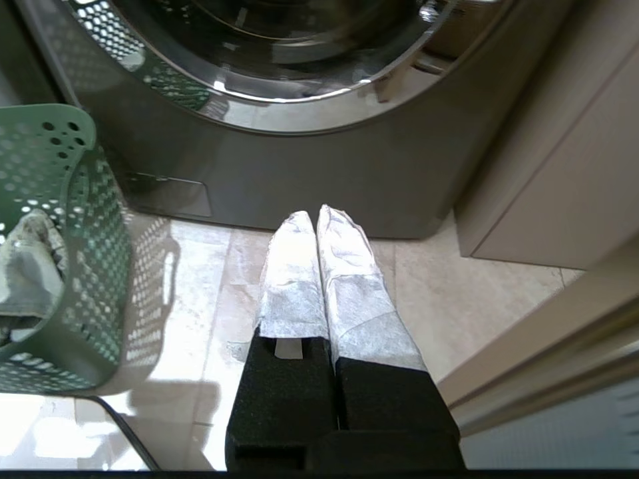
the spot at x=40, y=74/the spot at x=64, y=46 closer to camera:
the spot at x=64, y=46
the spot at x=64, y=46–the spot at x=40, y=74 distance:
13 centimetres
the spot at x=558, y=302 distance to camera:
38 centimetres
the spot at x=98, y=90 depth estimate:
61 centimetres
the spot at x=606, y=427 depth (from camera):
33 centimetres
